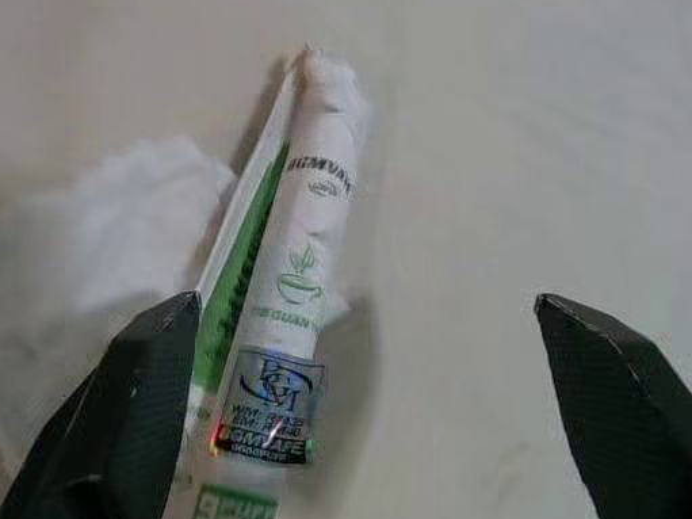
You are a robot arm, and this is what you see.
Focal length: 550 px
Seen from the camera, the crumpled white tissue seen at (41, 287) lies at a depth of 10.9cm.
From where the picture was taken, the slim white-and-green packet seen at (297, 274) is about 13.0cm away.
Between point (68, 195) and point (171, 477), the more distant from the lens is point (68, 195).
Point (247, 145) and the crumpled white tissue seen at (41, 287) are 6.4cm apart.
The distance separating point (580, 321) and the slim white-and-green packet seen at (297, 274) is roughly 6.2cm.
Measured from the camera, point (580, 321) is 9.6cm away.
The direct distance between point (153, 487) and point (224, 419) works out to 3.9cm.
